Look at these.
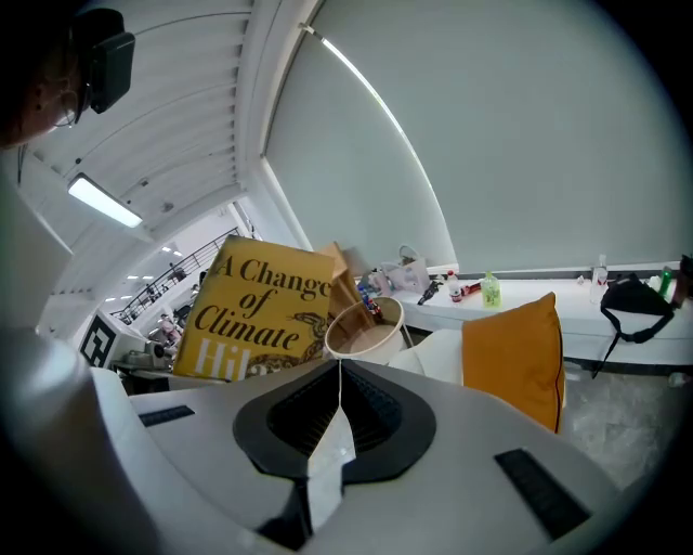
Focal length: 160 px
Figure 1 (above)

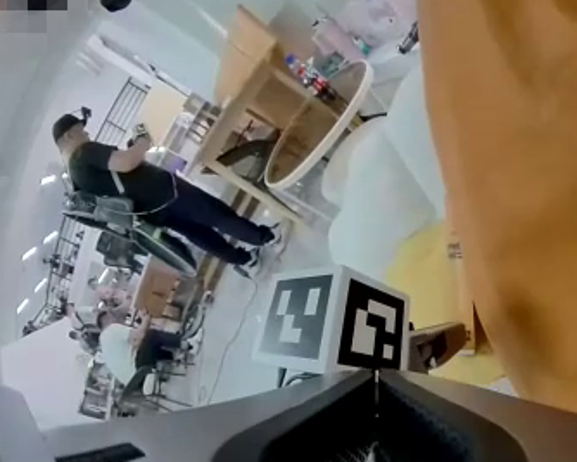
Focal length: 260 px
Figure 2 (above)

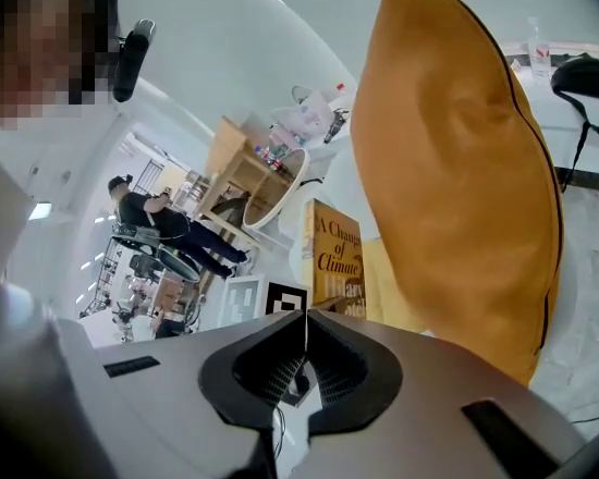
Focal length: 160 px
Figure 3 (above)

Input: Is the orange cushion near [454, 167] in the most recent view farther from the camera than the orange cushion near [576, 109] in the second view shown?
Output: yes
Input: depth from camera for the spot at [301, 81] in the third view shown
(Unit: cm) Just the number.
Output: 75.2
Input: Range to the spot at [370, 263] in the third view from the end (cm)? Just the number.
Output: 162.5
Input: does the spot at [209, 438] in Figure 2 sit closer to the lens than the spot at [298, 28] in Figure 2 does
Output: yes
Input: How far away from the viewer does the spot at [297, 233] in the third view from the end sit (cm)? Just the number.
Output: 213.6
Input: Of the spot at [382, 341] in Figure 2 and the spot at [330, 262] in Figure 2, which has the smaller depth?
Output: spot at [382, 341] in Figure 2
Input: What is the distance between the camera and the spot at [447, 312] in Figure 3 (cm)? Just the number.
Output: 16.3
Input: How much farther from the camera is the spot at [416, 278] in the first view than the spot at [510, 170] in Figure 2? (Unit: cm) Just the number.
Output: 103.0
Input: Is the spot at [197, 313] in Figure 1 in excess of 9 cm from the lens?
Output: yes
